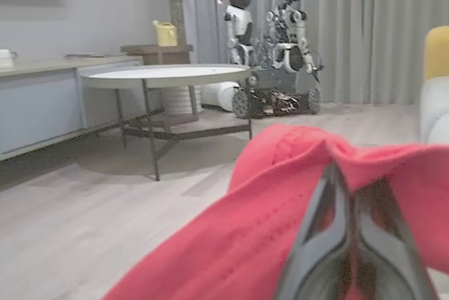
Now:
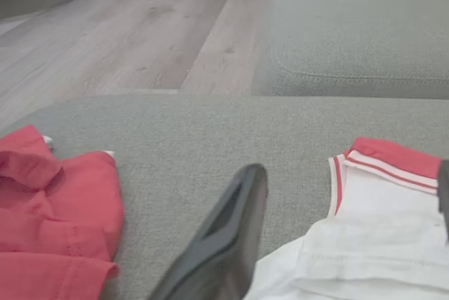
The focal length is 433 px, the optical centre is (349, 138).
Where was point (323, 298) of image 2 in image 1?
out of view
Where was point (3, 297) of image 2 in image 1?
out of view
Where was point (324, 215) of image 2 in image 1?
out of view
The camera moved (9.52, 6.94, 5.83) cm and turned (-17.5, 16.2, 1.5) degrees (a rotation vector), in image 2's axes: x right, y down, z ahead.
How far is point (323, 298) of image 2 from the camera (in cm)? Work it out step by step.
In image 1: out of view, so can't triangulate
Depth ≈ 21.6 cm
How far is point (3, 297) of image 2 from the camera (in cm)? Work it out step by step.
In image 1: out of view, so can't triangulate
Depth ≈ 18.9 cm
